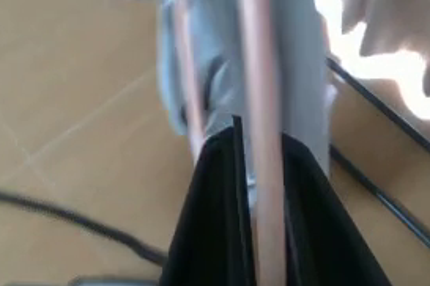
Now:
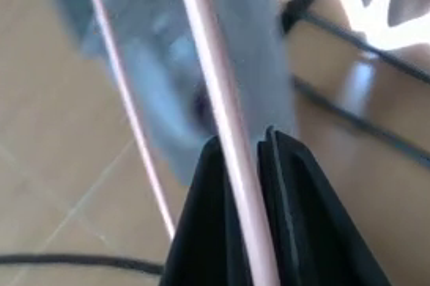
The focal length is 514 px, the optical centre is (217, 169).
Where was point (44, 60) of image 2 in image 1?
[42, 15]
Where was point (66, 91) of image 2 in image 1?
[55, 48]
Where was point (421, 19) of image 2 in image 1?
[391, 55]
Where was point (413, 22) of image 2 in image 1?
[383, 56]
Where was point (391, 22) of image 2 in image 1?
[363, 52]
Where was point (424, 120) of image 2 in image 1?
[374, 147]
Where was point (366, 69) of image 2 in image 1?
[333, 91]
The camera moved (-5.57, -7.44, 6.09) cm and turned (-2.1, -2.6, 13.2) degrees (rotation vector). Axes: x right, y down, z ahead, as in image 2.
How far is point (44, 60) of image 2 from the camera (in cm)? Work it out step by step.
Match in image 1: (42, 15)
Lens distortion: small
With the camera's turn undone = (42, 15) rotated by (2.1, 2.6, -13.2) degrees = (34, 38)
Shift in y = 38 - 60 = -22 px
Pixels from centre = 38 - 169 = -131 px
Depth = (focal length * move down - pixels from centre * move ahead) / shift = (514 * (-7.44) - (-131) * 6.09) / (-22) = (-3824.16 - (-797.79)) / (-22) = -3026.37 / (-22) = 137.6 cm
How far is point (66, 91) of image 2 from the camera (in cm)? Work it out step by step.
Match in image 1: (55, 48)
Lens distortion: small
With the camera's turn undone = (55, 48) rotated by (2.1, 2.6, -13.2) degrees = (54, 67)
Shift in y = 67 - 91 = -24 px
Pixels from centre = 67 - 169 = -102 px
Depth = (focal length * move down - pixels from centre * move ahead) / shift = (514 * (-7.44) - (-102) * 6.09) / (-24) = (-3824.16 - (-621.18)) / (-24) = -3202.98 / (-24) = 133.5 cm
